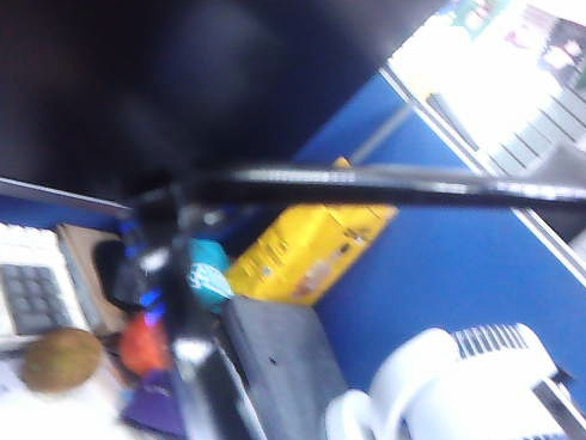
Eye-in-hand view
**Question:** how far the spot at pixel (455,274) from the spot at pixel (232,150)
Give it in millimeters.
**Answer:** 486

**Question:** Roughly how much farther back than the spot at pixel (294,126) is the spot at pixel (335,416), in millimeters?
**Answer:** 168

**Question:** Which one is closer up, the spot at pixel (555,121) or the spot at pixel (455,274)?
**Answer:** spot at pixel (455,274)

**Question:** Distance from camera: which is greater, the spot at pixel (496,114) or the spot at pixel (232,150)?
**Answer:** spot at pixel (496,114)

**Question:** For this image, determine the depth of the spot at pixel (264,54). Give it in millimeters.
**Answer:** 446

